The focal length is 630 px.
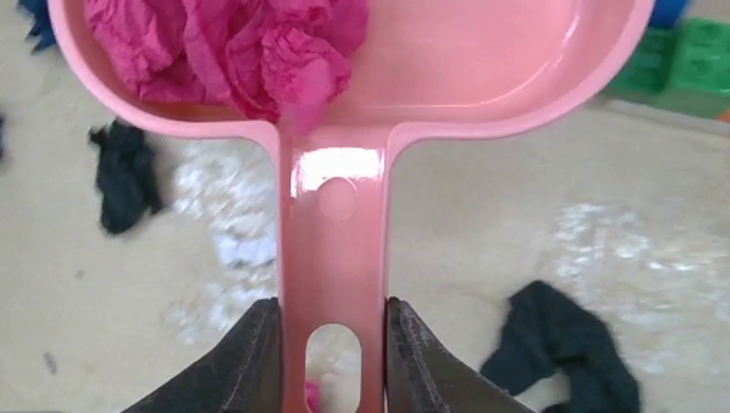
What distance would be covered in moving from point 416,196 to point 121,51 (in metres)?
0.222

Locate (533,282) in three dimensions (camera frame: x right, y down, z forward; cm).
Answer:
(8.8, 4.0, 33.0)

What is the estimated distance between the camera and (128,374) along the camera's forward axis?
0.365 m

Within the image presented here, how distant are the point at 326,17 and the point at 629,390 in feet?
0.838

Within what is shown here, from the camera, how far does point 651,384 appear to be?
324 mm

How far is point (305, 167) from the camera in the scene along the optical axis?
0.142m

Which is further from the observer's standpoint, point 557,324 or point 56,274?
point 56,274

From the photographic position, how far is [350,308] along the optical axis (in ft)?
0.474

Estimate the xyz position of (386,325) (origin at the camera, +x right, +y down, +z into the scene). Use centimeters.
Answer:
(0.5, 2.6, 13.4)

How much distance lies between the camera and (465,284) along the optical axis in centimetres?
34.2

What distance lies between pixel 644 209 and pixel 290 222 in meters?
0.251

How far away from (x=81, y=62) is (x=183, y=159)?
23.4cm

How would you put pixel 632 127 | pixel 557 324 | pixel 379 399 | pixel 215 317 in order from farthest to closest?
pixel 215 317, pixel 632 127, pixel 557 324, pixel 379 399

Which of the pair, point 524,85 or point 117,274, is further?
point 117,274

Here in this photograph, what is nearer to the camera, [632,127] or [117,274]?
[632,127]

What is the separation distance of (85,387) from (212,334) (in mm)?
89

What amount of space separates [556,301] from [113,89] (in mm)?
249

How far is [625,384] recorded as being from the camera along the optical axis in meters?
0.311

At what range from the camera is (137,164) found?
0.357 metres

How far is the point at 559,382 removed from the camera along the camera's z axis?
32.8 centimetres

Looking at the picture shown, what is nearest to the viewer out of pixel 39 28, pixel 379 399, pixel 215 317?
pixel 379 399

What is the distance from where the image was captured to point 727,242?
32.5 cm

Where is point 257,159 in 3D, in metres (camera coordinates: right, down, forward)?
(-0.064, -0.027, 0.366)
